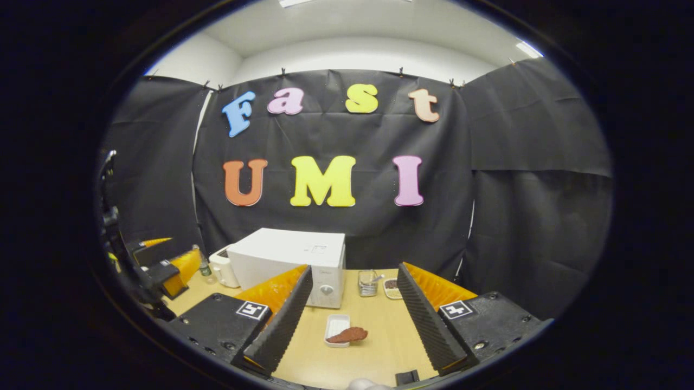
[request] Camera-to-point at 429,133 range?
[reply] 891 mm.
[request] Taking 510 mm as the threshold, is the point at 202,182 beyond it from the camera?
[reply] Yes.
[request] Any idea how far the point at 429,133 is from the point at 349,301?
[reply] 1074 mm.
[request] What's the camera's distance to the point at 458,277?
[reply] 983 mm.
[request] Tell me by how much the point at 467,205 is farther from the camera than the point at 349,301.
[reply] 349 mm.
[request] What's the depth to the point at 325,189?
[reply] 952 mm.
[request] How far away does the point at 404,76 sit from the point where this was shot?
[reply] 866 mm.
